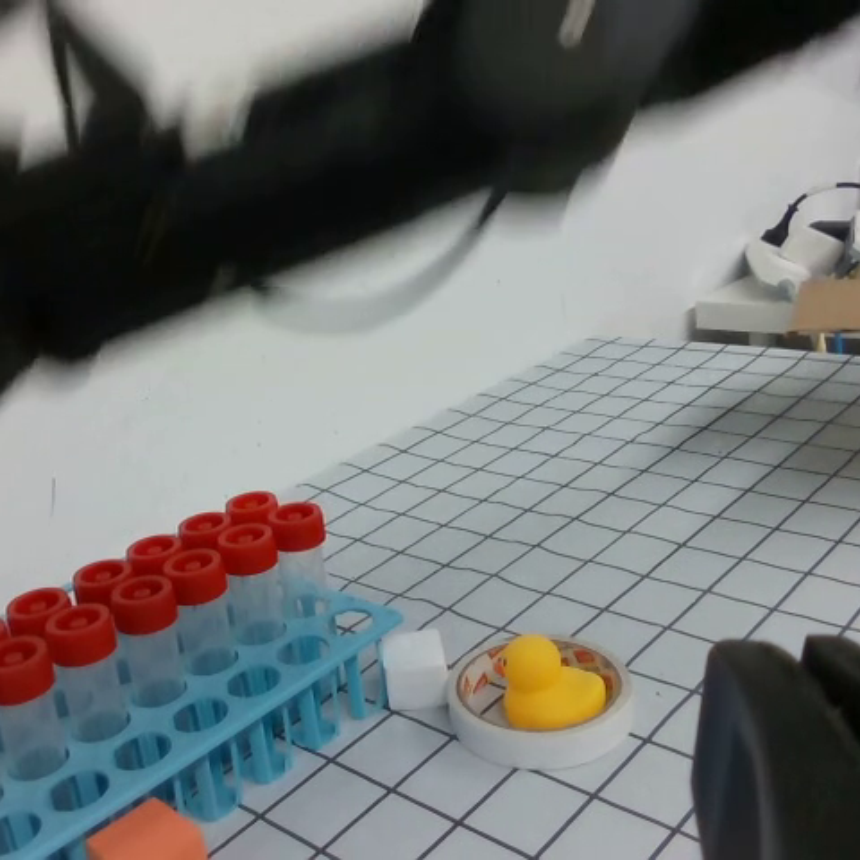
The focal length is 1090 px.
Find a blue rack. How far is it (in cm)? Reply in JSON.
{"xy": [189, 753], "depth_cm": 48.4}
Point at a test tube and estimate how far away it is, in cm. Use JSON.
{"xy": [17, 672], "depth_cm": 45.1}
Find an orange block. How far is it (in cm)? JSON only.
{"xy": [147, 834], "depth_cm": 45.1}
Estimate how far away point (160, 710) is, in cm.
51.2
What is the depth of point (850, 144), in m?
1.643
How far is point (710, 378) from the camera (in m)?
1.074
